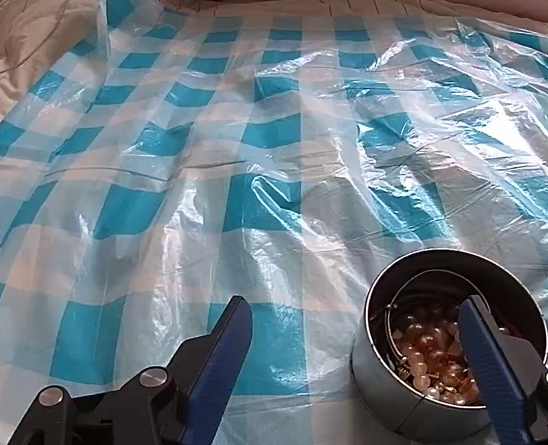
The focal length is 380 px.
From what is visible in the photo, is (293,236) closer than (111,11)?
Yes

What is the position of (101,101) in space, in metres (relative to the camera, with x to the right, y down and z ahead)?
(-0.227, -0.148, 0.433)

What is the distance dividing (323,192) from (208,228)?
3.48 inches

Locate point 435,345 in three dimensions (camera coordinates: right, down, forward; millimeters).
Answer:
(79, 63, 172)

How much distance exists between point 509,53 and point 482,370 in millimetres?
625

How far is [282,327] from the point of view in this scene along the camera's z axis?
0.207 meters

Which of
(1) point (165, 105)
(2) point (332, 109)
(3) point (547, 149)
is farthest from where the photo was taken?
(1) point (165, 105)

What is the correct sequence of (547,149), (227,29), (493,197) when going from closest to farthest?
(493,197) < (547,149) < (227,29)

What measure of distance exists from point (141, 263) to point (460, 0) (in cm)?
78.8

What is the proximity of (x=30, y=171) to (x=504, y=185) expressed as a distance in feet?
1.405

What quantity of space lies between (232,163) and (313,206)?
0.079 meters

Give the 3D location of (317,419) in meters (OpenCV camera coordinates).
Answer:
(0.018, 0.098, 0.170)

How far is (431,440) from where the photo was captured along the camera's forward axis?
6.22 inches

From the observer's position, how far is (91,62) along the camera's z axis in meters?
0.465

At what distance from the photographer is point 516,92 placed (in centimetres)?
37.8

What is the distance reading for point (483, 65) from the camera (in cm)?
46.5

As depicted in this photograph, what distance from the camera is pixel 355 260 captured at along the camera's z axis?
0.243 metres

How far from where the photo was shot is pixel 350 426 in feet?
0.552

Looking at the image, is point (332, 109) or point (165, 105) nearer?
point (332, 109)

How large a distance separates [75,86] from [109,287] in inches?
12.96

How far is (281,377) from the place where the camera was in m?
0.186

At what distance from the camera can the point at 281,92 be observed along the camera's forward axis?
1.371 ft

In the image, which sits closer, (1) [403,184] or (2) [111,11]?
(1) [403,184]
